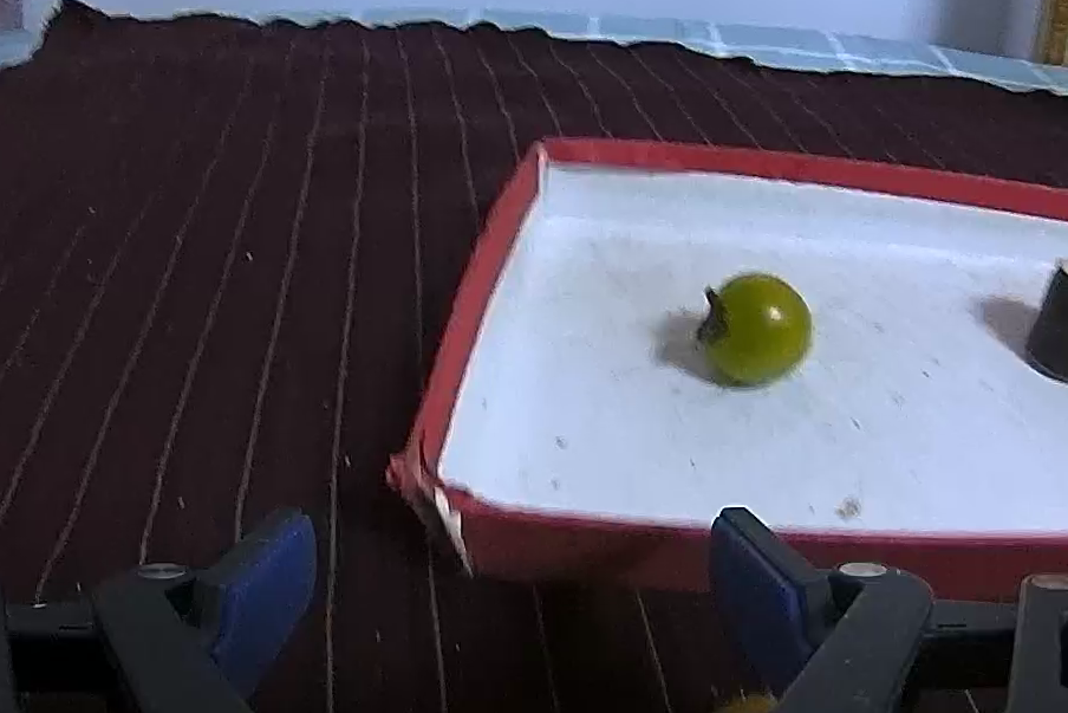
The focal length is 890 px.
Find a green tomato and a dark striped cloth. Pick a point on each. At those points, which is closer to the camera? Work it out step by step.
Green tomato: pixel (755, 334), depth ≈ 25.4 cm
Dark striped cloth: pixel (151, 302), depth ≈ 30.7 cm
Depths: 25.4 < 30.7
Closer: green tomato
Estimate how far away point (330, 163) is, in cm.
40.4
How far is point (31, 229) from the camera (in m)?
0.353
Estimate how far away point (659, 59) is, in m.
0.532
